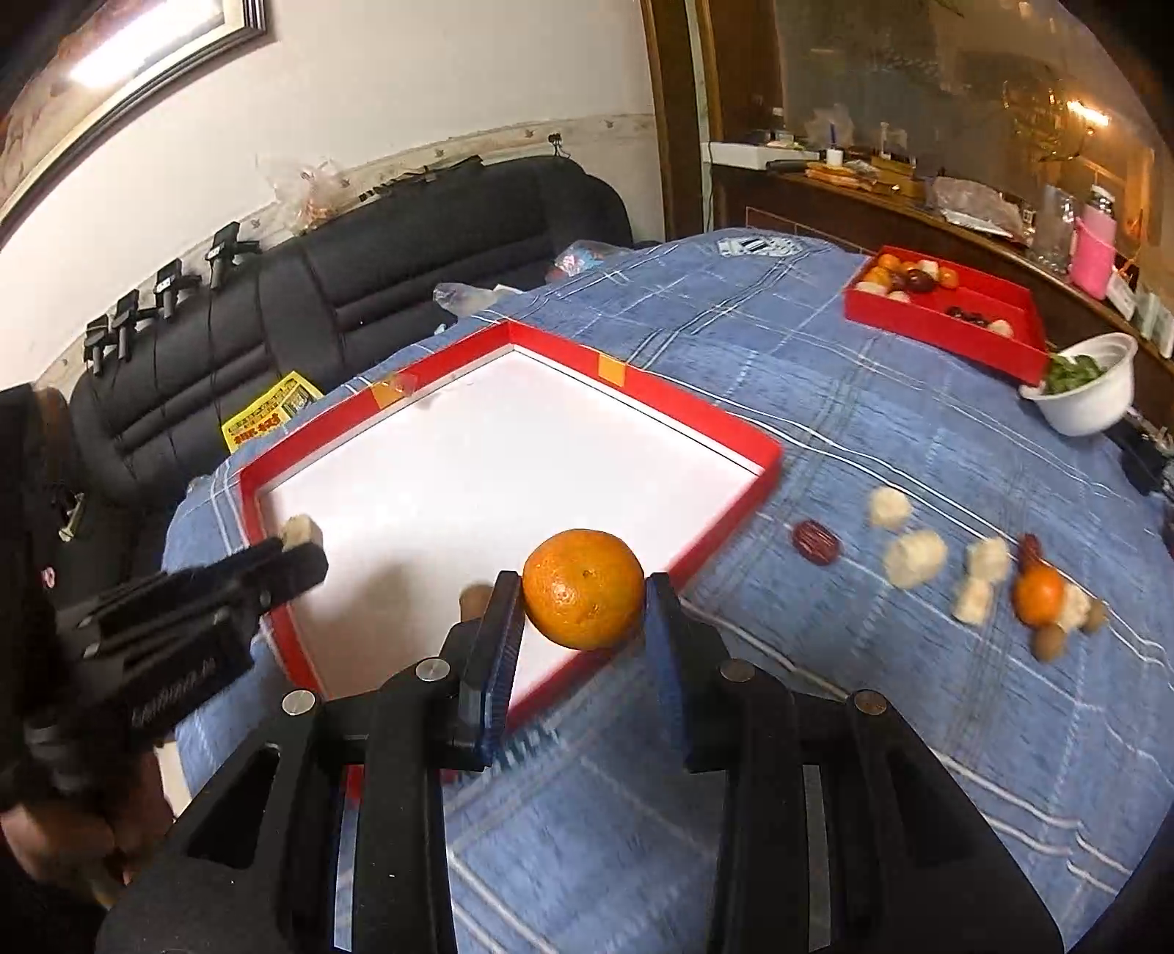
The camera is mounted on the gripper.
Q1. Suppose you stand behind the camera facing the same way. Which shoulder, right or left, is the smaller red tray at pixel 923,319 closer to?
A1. Right.

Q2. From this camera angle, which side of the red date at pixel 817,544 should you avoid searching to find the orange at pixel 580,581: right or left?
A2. Right.

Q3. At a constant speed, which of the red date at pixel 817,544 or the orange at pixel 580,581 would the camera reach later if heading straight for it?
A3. The red date.

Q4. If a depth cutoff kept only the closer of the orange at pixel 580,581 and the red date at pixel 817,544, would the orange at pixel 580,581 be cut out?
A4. No.

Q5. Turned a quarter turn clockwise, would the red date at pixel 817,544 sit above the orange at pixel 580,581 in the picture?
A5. No.

